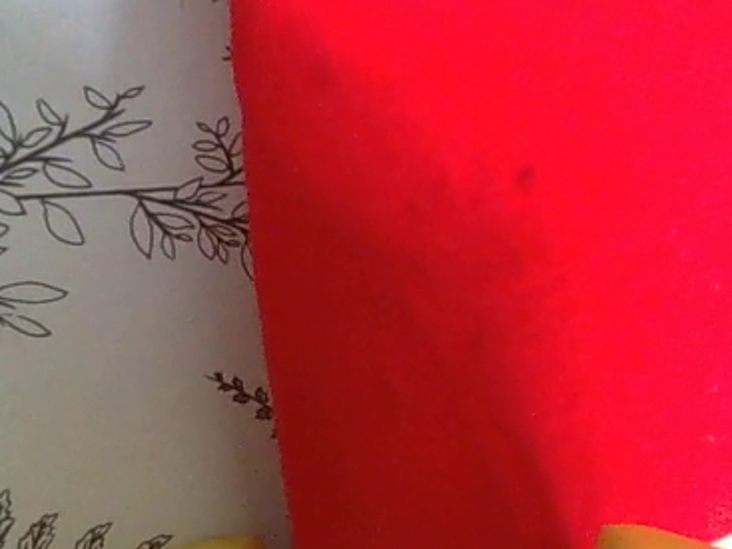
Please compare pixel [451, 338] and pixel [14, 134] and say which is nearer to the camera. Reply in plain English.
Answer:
Closer: pixel [14, 134]
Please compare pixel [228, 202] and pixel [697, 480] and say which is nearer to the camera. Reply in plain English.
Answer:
Closer: pixel [228, 202]
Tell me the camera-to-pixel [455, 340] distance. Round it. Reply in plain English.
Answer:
Estimated at 10 centimeters.
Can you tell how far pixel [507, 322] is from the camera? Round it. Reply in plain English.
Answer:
I'd say 10 centimeters.
